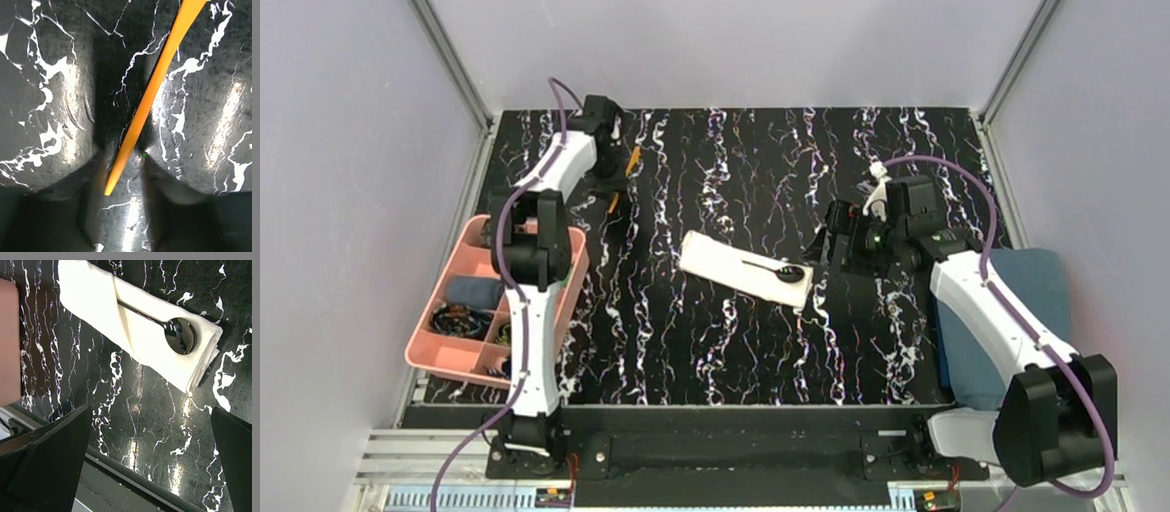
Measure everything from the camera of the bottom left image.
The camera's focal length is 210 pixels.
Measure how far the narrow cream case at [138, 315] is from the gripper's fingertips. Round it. Roughly 17 cm.
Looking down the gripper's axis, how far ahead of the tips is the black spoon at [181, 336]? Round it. Close to 11 cm.
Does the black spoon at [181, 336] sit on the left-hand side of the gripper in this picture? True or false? False
